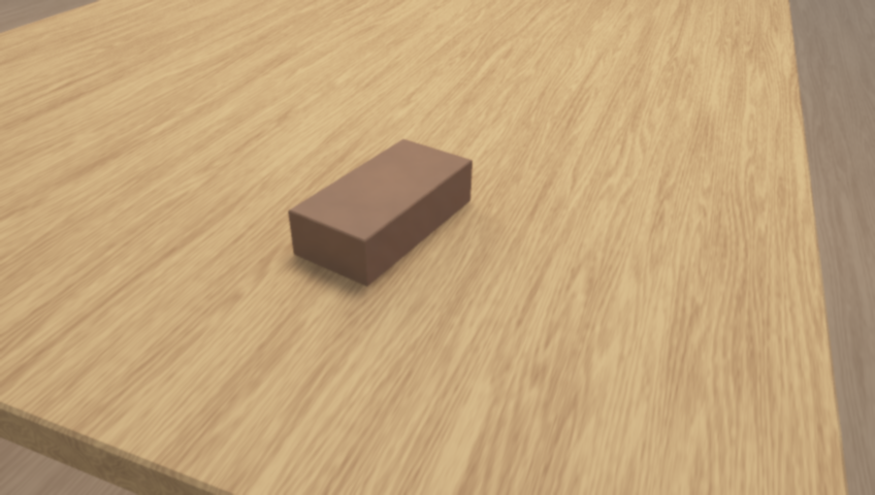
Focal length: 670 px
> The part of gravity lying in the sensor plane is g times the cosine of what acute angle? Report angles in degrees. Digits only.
35
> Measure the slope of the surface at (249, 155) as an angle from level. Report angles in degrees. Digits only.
0
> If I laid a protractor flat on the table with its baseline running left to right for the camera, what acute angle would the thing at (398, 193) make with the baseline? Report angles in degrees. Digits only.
57
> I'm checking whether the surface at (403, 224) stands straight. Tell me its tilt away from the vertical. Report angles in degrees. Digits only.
0
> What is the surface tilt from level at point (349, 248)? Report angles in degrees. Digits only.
90
